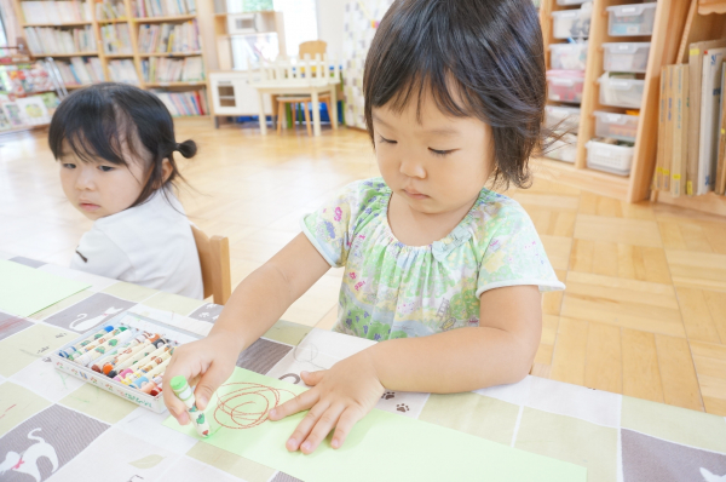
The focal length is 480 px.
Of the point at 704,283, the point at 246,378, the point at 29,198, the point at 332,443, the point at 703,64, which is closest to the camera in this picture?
the point at 332,443

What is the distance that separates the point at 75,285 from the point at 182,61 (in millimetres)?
4498

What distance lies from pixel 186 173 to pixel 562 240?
2101 millimetres

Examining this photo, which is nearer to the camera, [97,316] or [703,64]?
[97,316]

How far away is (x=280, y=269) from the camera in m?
0.62

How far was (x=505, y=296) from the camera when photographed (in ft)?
1.72

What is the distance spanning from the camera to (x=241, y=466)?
35cm

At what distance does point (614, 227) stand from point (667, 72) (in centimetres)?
62

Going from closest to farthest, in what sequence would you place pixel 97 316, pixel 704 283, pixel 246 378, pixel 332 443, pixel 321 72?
pixel 332 443, pixel 246 378, pixel 97 316, pixel 704 283, pixel 321 72

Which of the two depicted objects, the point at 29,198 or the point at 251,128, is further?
the point at 251,128

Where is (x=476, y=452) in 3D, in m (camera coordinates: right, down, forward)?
(0.08, 0.15, 0.36)

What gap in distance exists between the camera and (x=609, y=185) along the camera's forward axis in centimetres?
220

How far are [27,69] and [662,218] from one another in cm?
522

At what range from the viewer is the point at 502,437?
1.21 feet

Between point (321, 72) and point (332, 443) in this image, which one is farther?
point (321, 72)

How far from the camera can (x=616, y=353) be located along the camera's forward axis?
114 centimetres

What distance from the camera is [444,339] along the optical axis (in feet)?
1.49

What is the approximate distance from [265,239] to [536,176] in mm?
1486

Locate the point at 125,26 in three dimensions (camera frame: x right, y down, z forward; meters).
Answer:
(-2.23, -2.01, 4.54)

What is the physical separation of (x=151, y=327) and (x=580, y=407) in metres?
0.42

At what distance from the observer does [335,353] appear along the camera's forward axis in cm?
48

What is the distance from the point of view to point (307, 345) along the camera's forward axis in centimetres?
49

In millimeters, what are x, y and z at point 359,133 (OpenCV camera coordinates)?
(-25, -877, 3967)
